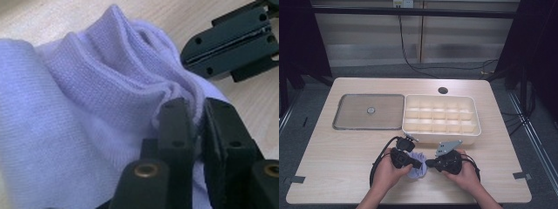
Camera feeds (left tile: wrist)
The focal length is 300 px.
Measured from the camera, the farther of the spot at (260, 94) and the pale purple sock at (74, 105) is the spot at (260, 94).
Measured from the camera, the farther of the spot at (161, 197) and the spot at (74, 76) is the spot at (74, 76).
Relative to the camera, the spot at (47, 187) sits at a depth of 89 mm.
The segment joining the spot at (47, 187) and the pale purple sock at (74, 105) has a length of 26 mm.
The distance between the lens and the spot at (63, 173) is 91 mm.
Between the spot at (68, 128) and the spot at (260, 94), the distance is 109 mm.
Along the camera's viewing axis, the spot at (77, 157) is 93 mm out.
Looking through the camera, the spot at (68, 128) is about 91 mm away.
